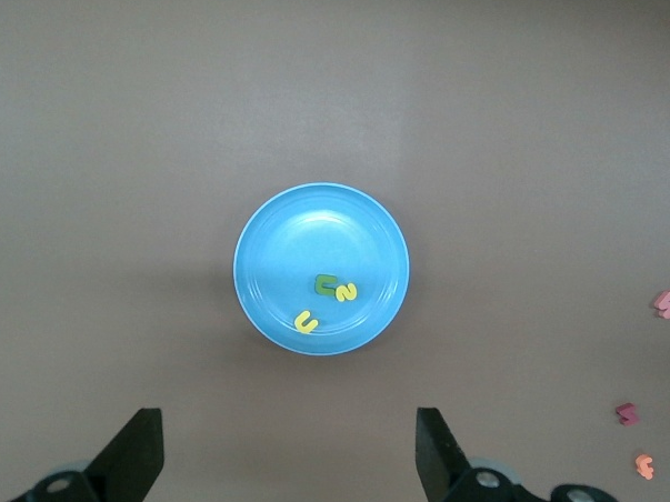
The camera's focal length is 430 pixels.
**Question:** What is the two-direction offset between the gripper axis and the blue plate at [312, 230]?
A. right 0.1 inches and down 2.4 inches B. right 0.1 inches and up 2.4 inches
**Answer:** B

**Question:** 7 inches forward along the gripper axis — would that still leave it short of the blue plate?
A. No B. Yes
**Answer:** B

